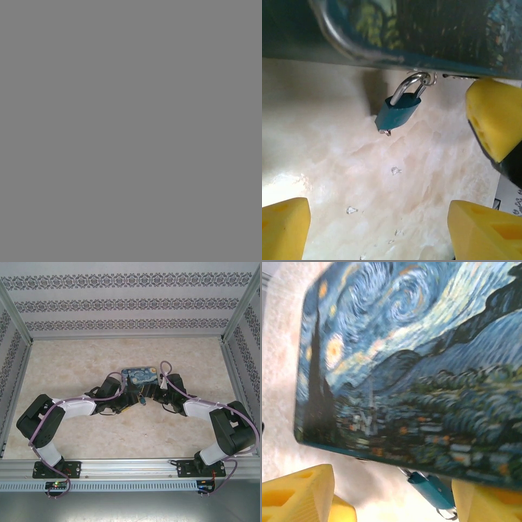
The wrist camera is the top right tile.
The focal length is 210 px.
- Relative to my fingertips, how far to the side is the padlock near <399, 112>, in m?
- 0.012 m to the right.
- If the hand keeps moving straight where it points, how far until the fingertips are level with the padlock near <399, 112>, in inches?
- About 2.1 in.
